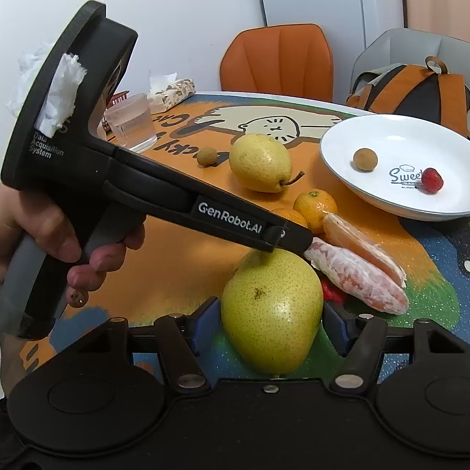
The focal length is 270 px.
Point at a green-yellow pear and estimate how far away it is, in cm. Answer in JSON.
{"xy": [272, 311], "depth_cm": 11.6}
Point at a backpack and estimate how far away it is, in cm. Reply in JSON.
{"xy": [413, 92], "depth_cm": 53.7}
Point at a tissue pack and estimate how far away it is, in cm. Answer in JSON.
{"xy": [171, 92], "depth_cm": 60.4}
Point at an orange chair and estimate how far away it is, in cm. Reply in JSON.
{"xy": [277, 60], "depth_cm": 96.0}
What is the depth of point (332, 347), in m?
0.168
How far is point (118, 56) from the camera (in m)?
0.079
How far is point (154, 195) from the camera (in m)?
0.094
